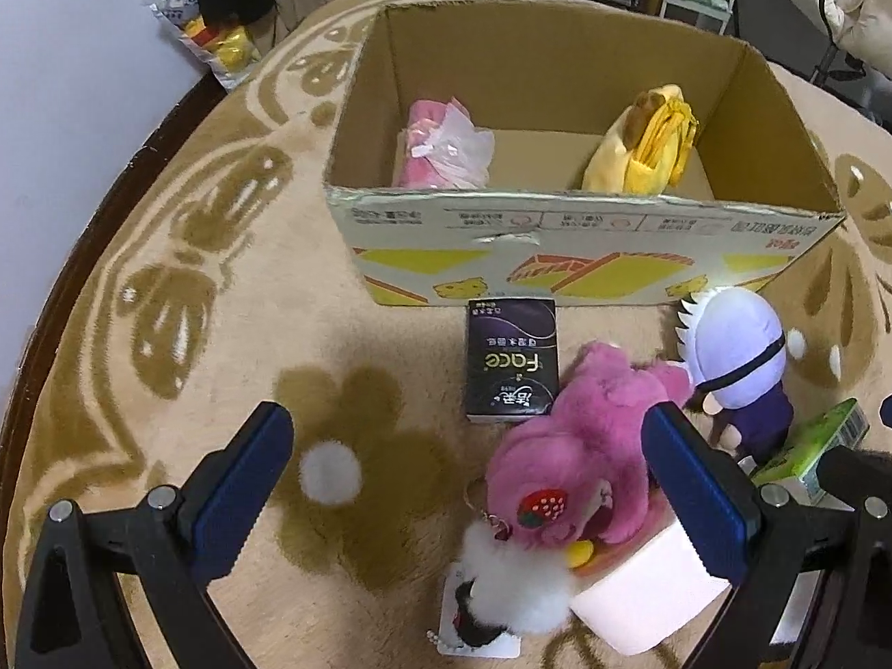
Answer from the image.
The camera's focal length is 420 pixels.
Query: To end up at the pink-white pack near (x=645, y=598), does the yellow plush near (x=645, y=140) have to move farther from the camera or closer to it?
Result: Closer.
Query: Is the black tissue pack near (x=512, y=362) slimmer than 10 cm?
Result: Yes.
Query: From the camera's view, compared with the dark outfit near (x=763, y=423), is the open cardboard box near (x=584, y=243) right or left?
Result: Left.
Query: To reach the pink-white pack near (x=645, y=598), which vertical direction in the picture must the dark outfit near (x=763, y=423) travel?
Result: Down.
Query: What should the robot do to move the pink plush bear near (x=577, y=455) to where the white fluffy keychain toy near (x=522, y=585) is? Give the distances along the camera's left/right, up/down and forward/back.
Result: 2.2 cm to the left; 5.1 cm down; 2.1 cm back.
